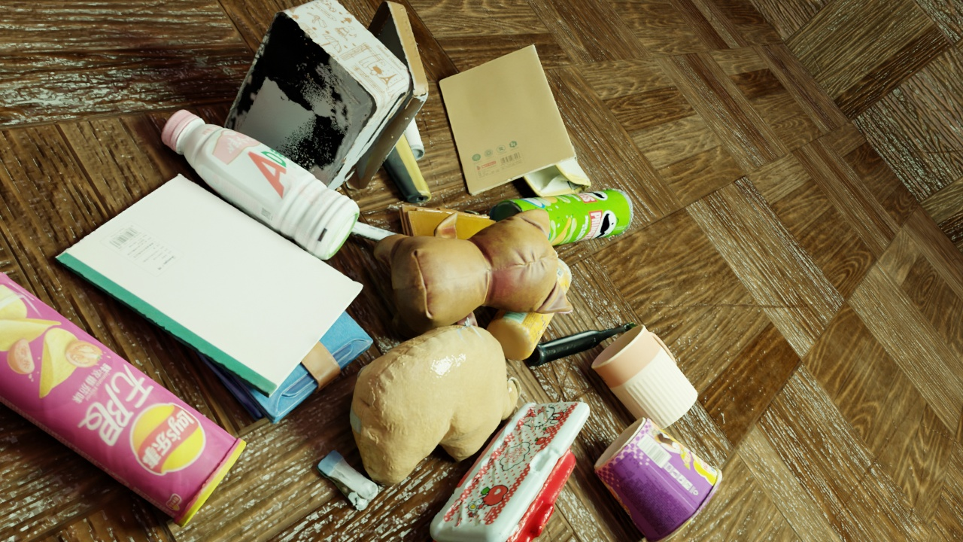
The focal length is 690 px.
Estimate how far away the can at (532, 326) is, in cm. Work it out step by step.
Endpoints: (493, 336), (570, 269)
True span ≈ 12.1 cm
Span in pixels = √((570 − 493)² + (336 − 269)²) = 102 px
Depth = focal length × true span ÷ span in pixels = 690 × 12.1 ÷ 102 = 81.9 cm
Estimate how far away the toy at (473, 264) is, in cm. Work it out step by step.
Endpoints: (391, 288), (558, 258)
True span ≈ 17.9 cm
Span in pixels = √((558 − 391)² + (288 − 258)²) = 170 px
Depth = focal length × true span ÷ span in pixels = 690 × 17.9 ÷ 170 = 72.7 cm
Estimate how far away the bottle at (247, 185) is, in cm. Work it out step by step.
Endpoints: (167, 122), (348, 236)
True span ≈ 21.0 cm
Span in pixels = √((348 − 167)² + (236 − 122)²) = 214 px
Depth = focal length × true span ÷ span in pixels = 690 × 21.0 ÷ 214 = 67.7 cm
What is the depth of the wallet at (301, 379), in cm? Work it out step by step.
Endpoints: (238, 401), (347, 313)
True span ≈ 12.6 cm
Span in pixels = √((347 − 238)² + (401 − 313)²) = 140 px
Depth = focal length × true span ÷ span in pixels = 690 × 12.6 ÷ 140 = 62.1 cm
